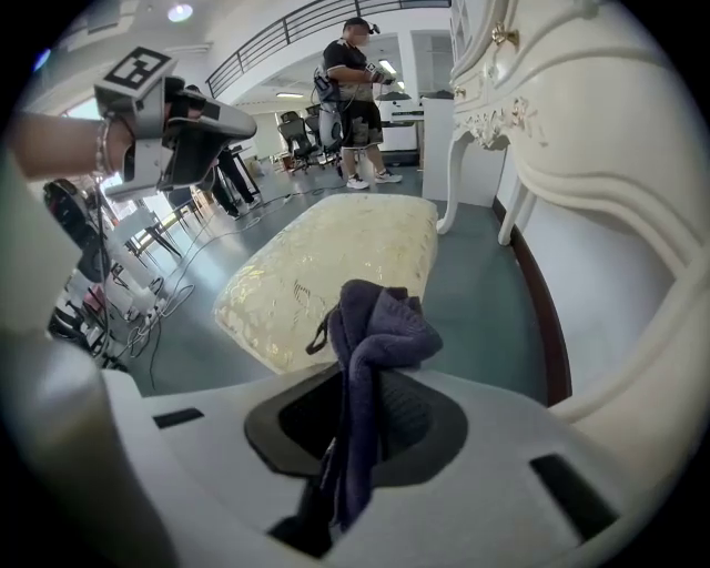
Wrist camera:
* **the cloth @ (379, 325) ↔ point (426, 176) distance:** 1407 mm.
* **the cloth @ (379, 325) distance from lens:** 103 mm.
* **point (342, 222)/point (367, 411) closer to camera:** Point (367, 411).
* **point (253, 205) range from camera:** 1881 mm.
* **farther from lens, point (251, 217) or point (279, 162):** Point (279, 162).
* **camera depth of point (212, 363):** 534 mm.
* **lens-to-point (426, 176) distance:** 1127 mm.
